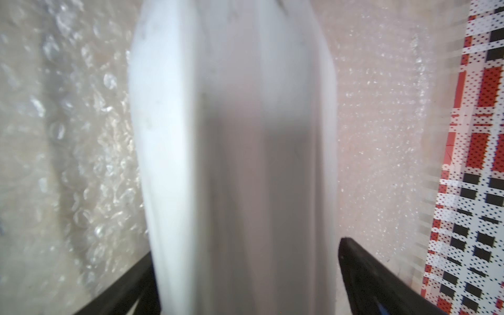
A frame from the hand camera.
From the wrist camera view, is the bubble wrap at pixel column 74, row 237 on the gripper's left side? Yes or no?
Yes

